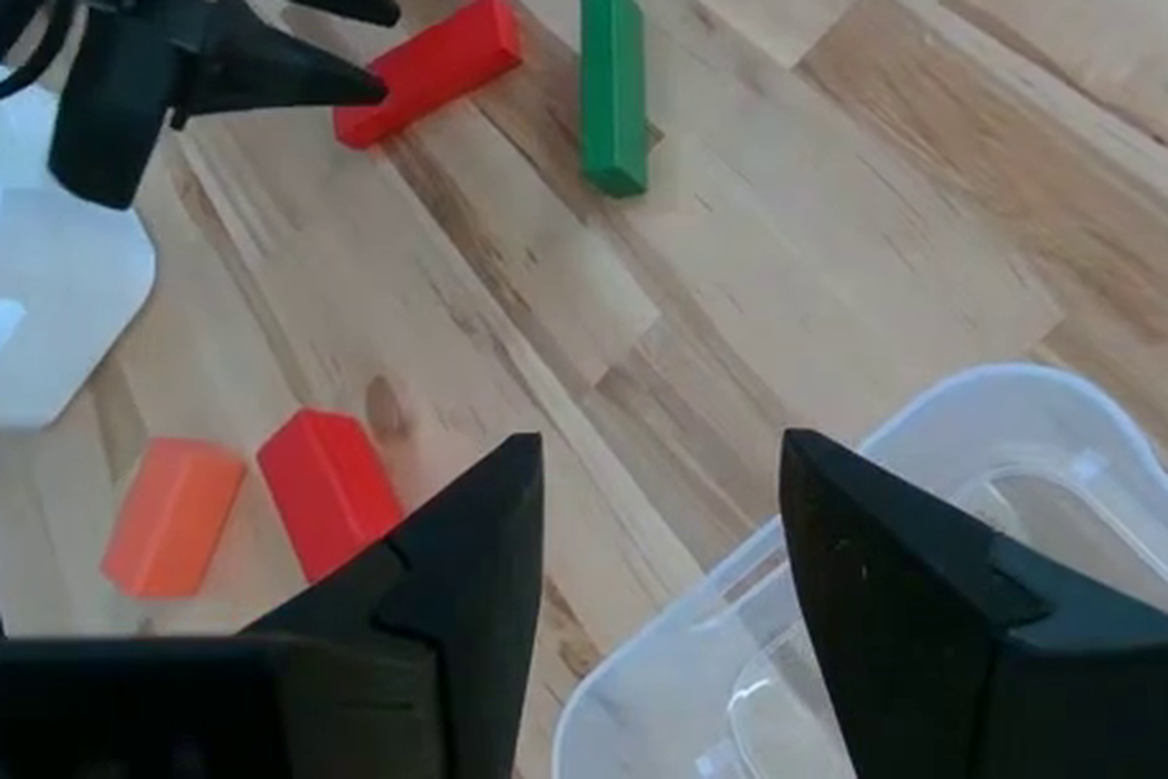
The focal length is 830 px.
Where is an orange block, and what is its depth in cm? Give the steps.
Location: (184, 487)
Edge pixels: (140, 596), (203, 440)
Size in the image = sqrt((203 - 140)^2 + (596 - 440)^2) = 168 px
True size ≈ 6.7 cm
Distance = focal length * true size / size in the image = 830 * 6.7 / 168 = 33.1 cm
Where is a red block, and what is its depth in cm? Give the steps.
Location: (461, 52)
Edge pixels: (407, 42), (442, 104)
Size in the image = sqrt((442 - 407)^2 + (104 - 42)^2) = 71 px
True size ≈ 3.0 cm
Distance = focal length * true size / size in the image = 830 * 3.0 / 71 = 35.1 cm
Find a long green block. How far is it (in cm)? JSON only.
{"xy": [614, 26], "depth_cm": 29.5}
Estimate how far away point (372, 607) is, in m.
0.06
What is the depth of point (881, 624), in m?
0.08
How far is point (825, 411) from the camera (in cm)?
25.8
